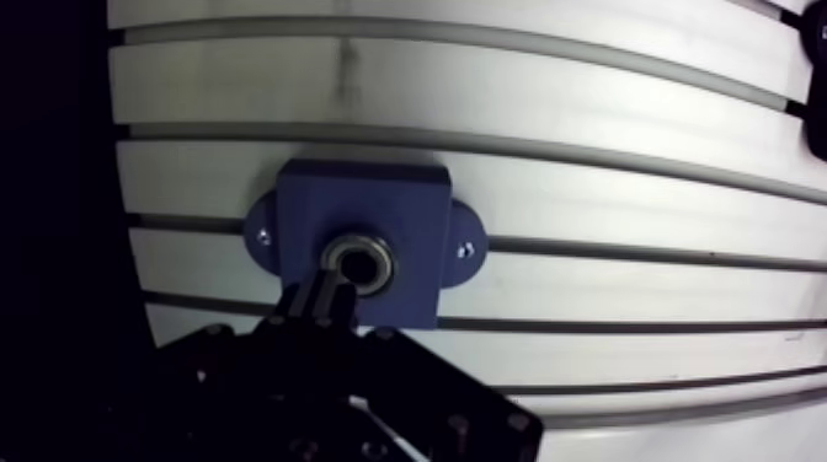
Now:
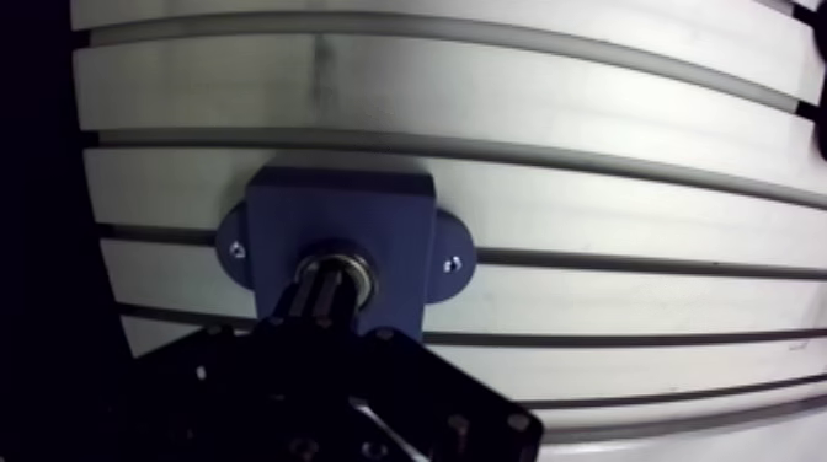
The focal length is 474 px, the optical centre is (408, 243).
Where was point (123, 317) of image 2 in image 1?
[148, 305]
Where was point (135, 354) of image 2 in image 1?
[158, 343]
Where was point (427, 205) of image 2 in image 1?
[443, 196]
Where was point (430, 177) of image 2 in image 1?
[445, 169]
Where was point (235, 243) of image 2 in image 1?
[262, 231]
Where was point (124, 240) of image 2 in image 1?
[153, 229]
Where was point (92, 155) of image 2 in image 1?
[125, 147]
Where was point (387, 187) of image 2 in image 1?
[407, 177]
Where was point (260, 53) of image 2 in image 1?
[289, 54]
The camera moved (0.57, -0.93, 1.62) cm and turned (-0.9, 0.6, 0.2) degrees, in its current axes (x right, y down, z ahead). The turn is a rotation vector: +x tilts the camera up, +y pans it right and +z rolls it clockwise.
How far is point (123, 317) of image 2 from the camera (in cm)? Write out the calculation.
Match in image 1: (148, 305)
Lens distortion: too large to triangulate
Depth by eye: about 23.7 cm
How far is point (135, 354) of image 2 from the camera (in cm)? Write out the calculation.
Match in image 1: (158, 343)
Lens distortion: too large to triangulate
Depth by eye: about 24.9 cm
